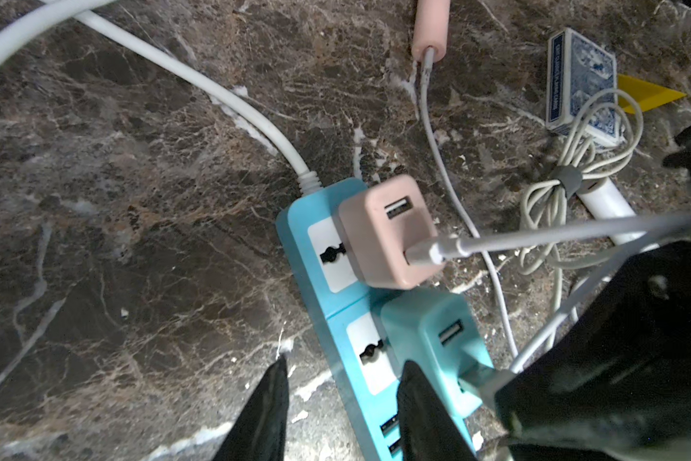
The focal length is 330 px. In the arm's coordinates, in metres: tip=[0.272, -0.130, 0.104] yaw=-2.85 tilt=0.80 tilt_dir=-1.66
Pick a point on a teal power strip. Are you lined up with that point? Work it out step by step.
Teal power strip: at (341, 301)
Spot straight below the gripper: (279, 333)
Error right in the picture ≈ 0.024 m
Error up in the picture ≈ 0.016 m
Picture right, in the arm's axes = (cos(yaw), sin(yaw)) = (cos(-2.85), sin(-2.85)) = (-0.958, -0.287)
Picture up, in the arm's axes = (-sin(yaw), cos(yaw)) = (0.287, -0.958)
Move = error right × picture right + error up × picture up = 0.024 × (-0.958, -0.287) + 0.016 × (0.287, -0.958) = (-0.018, -0.022) m
Target = tip + move = (0.272, -0.130) + (-0.018, -0.022) = (0.254, -0.152) m
Distance to move = √((-0.018)² + (-0.022)²) = 0.028 m
Lined up (within 0.02 m)? 0.028 ≥ 0.02, so no
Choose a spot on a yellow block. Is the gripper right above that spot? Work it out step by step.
Yellow block: at (651, 95)
Spot straight below the gripper: (279, 333)
Error right in the picture ≈ 0.334 m
Error up in the picture ≈ 0.181 m
Picture right, in the arm's axes = (cos(yaw), sin(yaw)) = (cos(-2.85), sin(-2.85)) = (-0.958, -0.287)
Picture up, in the arm's axes = (-sin(yaw), cos(yaw)) = (0.287, -0.958)
Move = error right × picture right + error up × picture up = 0.334 × (-0.958, -0.287) + 0.181 × (0.287, -0.958) = (-0.268, -0.269) m
Target = tip + move = (0.272, -0.130) + (-0.268, -0.269) = (0.004, -0.399) m
Distance to move = √((-0.268)² + (-0.269)²) = 0.380 m
Lined up (within 0.02 m)? 0.380 ≥ 0.02, so no
